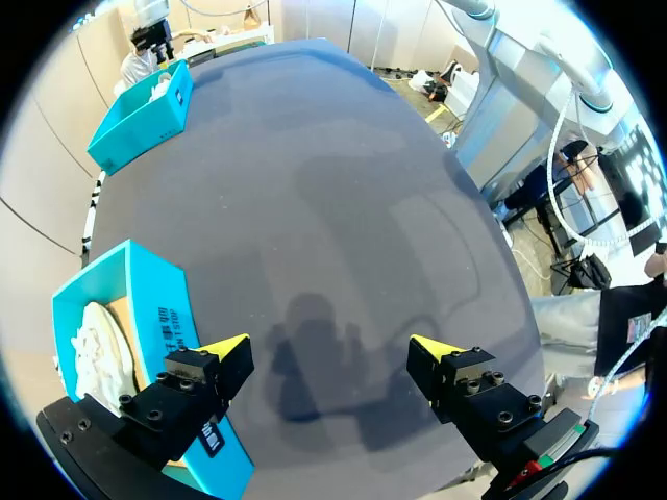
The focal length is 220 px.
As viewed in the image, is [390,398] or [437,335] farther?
[437,335]

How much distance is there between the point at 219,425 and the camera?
0.214m

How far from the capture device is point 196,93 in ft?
1.652

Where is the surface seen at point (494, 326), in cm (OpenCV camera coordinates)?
(31.6, 13.8, 32.5)

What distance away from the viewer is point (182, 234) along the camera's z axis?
0.340 m

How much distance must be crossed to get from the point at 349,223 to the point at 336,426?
0.333 meters

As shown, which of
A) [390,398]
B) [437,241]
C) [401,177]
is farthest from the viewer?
[401,177]

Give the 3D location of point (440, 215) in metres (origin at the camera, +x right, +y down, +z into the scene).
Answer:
(0.214, -0.079, 0.391)

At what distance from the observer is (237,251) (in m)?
0.338

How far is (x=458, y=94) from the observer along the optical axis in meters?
1.587

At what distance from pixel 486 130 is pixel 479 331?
0.679m

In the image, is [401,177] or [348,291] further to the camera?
[401,177]

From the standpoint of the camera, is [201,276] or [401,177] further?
[401,177]

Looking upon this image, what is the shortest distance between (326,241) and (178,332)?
0.880 feet

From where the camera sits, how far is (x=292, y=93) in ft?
1.628

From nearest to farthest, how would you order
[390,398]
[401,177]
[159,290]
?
[159,290] < [390,398] < [401,177]

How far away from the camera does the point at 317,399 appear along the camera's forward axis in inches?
10.81

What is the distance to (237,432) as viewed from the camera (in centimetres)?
24.0

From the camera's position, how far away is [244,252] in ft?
1.111

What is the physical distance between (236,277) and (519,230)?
2051 mm

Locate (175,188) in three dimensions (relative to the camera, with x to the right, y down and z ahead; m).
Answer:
(-0.335, -0.144, 0.372)

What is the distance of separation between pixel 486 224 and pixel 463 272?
145 millimetres

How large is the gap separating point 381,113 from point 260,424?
0.721m
